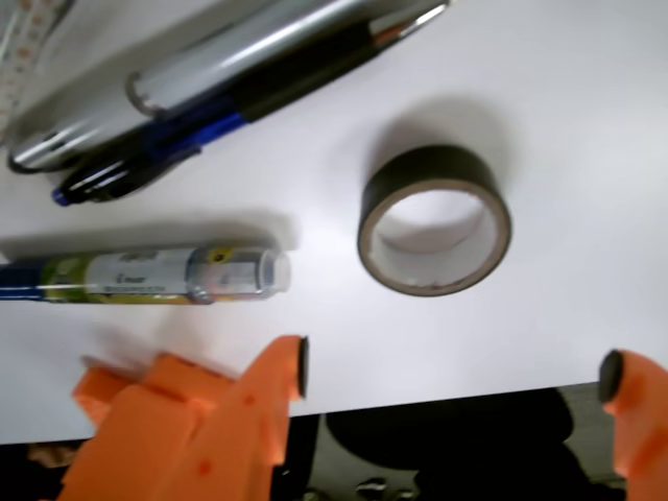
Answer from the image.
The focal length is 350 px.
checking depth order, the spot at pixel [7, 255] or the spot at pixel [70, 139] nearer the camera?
spot at pixel [70, 139]
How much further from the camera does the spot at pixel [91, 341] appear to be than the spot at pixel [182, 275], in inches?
2.6
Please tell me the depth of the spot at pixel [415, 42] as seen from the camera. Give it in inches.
3.7
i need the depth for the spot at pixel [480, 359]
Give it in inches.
7.1
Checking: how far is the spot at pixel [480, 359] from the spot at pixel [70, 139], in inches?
7.4
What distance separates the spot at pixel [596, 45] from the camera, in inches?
3.5
